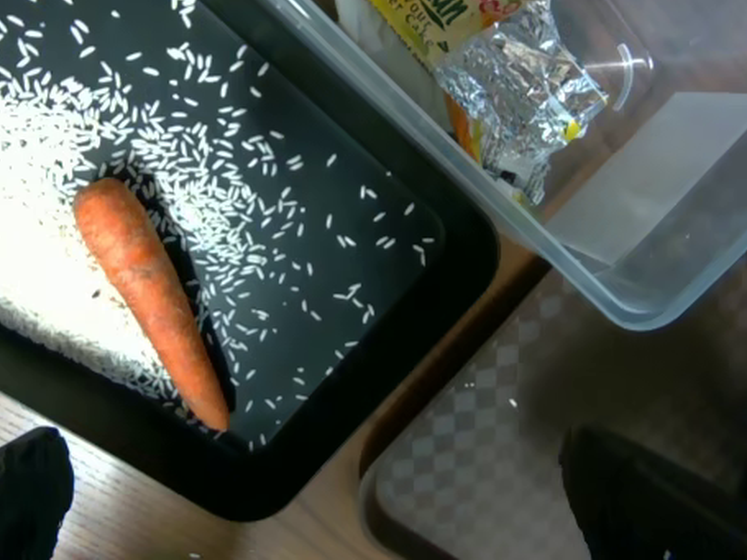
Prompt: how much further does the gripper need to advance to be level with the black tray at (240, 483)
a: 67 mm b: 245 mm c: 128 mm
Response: c

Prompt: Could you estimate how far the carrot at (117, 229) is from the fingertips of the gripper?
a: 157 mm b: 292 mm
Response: a

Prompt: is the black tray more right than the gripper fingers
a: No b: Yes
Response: a

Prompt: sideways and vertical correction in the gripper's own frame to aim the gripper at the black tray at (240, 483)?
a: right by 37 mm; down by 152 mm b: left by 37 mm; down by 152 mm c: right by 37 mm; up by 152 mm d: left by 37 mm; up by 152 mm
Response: b

